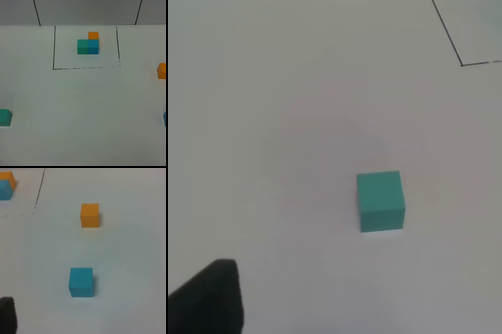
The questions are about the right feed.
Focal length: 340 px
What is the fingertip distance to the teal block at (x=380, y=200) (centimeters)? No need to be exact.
23 cm.
